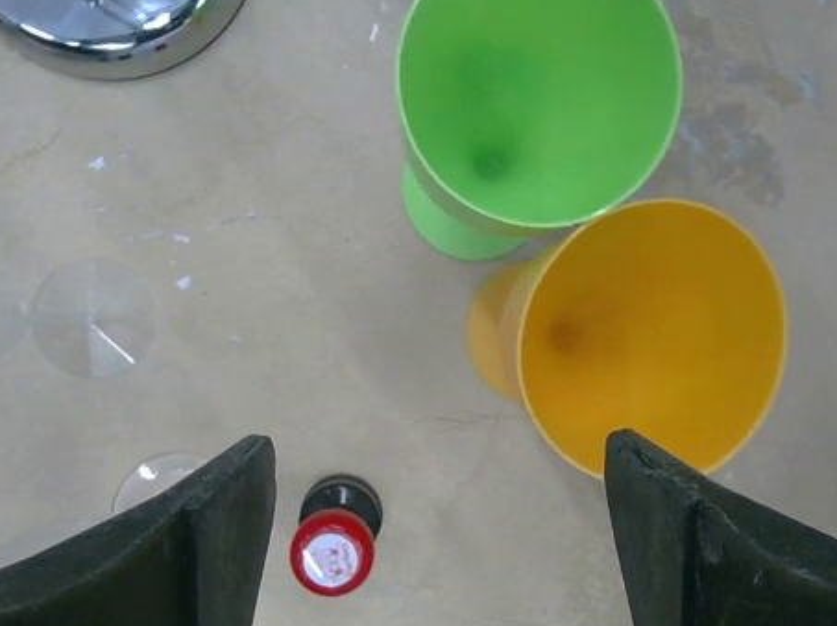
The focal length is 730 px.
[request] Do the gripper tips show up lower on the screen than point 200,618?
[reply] no
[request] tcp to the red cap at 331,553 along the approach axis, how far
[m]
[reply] roughly 0.044 m
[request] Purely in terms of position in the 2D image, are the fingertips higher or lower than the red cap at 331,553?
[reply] higher
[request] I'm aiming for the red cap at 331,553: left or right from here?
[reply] left
